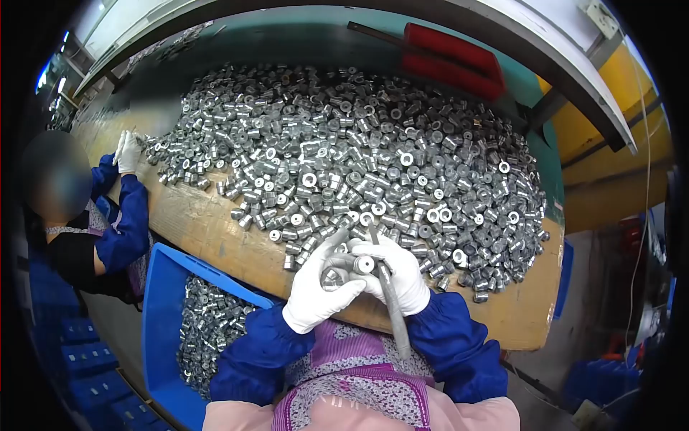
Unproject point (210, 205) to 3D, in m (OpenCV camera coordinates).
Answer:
(-0.291, -0.035, 0.405)

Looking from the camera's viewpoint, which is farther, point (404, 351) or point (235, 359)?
point (235, 359)

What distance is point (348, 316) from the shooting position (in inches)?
14.30

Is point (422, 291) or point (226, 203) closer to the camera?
point (422, 291)

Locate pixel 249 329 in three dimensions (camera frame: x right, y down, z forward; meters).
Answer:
(-0.148, 0.162, 0.280)

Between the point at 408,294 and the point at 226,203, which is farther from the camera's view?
the point at 226,203

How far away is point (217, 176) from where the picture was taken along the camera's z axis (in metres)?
0.420

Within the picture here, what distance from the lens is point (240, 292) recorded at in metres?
0.362

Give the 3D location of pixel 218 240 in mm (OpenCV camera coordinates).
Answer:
(-257, 36, 387)

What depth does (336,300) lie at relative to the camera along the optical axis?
0.252m

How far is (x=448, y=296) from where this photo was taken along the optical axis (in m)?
0.314

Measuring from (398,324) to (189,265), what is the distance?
0.411m

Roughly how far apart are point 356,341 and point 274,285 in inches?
7.79

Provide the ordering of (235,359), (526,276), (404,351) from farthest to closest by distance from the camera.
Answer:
(526,276)
(235,359)
(404,351)

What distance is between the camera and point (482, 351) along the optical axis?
25.4 centimetres

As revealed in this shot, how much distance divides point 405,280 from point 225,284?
0.327 metres

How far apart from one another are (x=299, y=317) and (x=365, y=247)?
0.126 meters

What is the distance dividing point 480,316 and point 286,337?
0.367 metres

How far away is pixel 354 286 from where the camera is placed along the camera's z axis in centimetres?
25.4

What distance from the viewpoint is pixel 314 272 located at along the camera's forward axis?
0.263 meters

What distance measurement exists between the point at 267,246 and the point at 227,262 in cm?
9.4

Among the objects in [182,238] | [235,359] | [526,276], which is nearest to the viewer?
[235,359]

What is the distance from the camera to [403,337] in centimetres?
24.2
